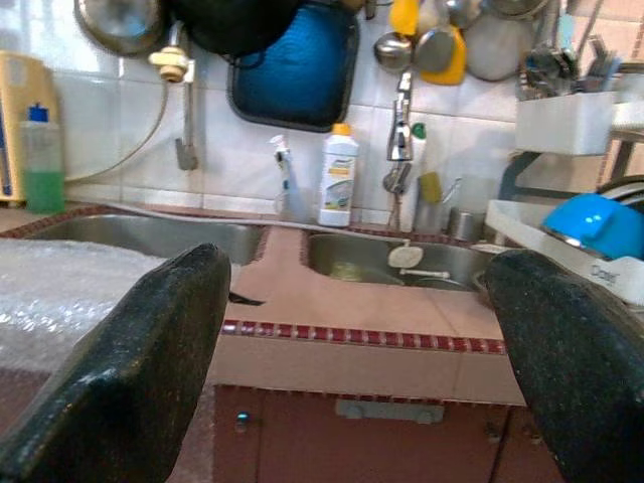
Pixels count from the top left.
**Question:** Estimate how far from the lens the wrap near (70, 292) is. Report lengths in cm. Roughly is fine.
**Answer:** It's about 44cm away.

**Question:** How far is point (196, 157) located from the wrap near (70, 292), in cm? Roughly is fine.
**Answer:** Around 54cm.

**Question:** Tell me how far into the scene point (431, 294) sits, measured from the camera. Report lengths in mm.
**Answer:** The camera is 570mm from point (431, 294).

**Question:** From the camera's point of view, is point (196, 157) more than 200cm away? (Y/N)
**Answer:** N

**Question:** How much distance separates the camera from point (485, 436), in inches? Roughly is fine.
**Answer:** I'd say 21in.

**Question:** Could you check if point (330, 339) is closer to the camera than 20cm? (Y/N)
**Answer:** N

